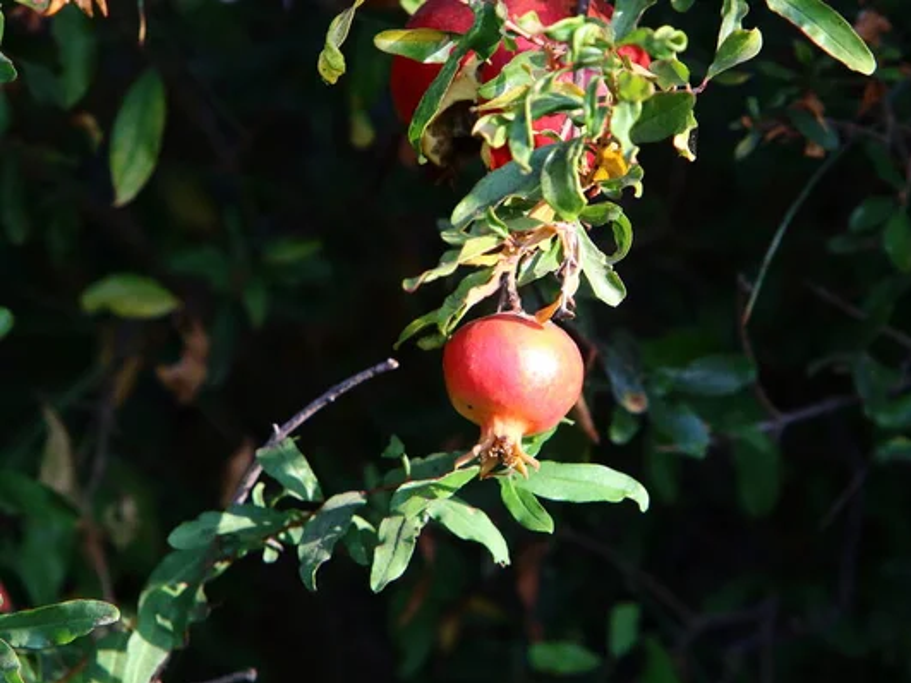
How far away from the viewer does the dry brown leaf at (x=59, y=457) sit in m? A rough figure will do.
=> 1.4 meters
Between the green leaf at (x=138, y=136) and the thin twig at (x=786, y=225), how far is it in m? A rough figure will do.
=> 0.4 meters
